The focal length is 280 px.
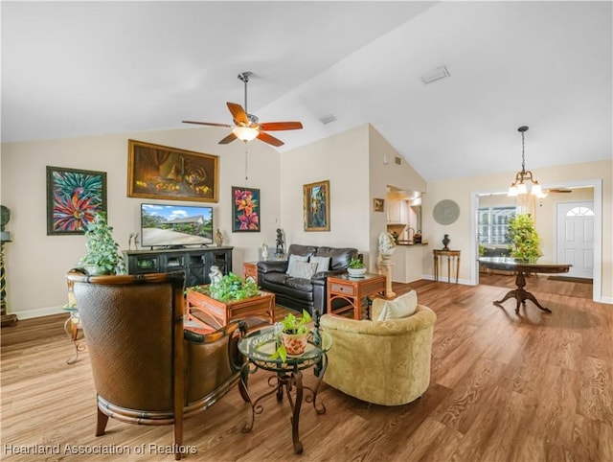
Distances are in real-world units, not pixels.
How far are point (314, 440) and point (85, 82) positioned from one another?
376cm

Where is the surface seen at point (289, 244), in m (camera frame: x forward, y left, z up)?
(6.91, 0.41, -0.34)

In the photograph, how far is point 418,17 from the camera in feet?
9.84

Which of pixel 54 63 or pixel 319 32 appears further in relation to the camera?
pixel 319 32

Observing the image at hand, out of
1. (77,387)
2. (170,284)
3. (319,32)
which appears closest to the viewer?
(170,284)

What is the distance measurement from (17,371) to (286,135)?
549 centimetres

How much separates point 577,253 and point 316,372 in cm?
836

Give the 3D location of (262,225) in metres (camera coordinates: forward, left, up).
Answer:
(6.75, 1.05, 0.13)

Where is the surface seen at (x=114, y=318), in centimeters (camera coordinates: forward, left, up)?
(146, 100, -46)

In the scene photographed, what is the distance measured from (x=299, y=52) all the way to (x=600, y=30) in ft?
10.1

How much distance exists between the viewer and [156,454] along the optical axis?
1.66 m

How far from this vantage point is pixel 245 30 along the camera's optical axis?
2.58m

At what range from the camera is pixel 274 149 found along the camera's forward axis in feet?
22.8

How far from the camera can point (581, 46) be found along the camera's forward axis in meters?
3.06

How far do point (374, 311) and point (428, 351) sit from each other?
2.04 feet

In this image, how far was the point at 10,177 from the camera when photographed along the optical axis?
4004 millimetres

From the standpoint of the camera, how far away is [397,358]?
6.50 feet

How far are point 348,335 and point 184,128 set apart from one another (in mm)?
5158

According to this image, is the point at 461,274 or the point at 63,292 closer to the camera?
the point at 63,292

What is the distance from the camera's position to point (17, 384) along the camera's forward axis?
7.84 ft

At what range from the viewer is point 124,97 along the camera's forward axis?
11.1ft

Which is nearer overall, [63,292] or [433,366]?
[433,366]

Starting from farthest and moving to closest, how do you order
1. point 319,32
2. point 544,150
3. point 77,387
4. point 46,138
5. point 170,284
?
point 544,150 → point 46,138 → point 319,32 → point 77,387 → point 170,284
